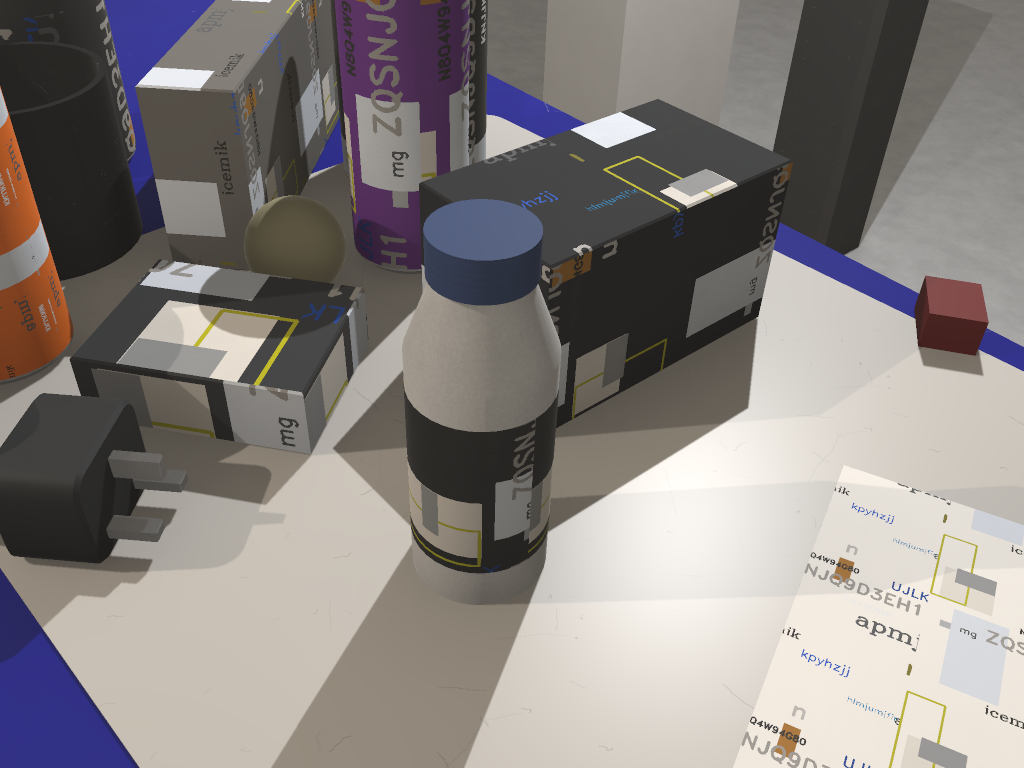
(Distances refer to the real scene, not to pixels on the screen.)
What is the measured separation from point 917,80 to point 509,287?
10.062ft

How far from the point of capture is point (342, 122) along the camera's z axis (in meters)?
0.50

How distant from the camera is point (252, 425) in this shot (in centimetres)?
35.6

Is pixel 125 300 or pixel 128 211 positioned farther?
pixel 128 211

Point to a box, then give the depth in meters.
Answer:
[636,238], 0.346 meters

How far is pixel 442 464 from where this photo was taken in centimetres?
27.6

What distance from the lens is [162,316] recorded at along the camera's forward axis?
1.226 ft

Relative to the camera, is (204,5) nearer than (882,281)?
No

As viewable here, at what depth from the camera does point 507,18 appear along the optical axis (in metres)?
3.24

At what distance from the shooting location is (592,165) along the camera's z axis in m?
0.38

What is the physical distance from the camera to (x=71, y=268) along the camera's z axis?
0.44 metres

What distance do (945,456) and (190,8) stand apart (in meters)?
0.59

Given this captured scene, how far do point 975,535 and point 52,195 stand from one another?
1.244ft

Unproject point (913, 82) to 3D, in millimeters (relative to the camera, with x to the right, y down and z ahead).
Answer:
(1170, -879, 2926)

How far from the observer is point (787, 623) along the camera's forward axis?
0.31 m

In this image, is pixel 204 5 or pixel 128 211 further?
pixel 204 5

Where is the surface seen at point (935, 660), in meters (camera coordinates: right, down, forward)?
(0.126, 0.082, 0.299)

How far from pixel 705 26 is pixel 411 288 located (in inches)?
49.40
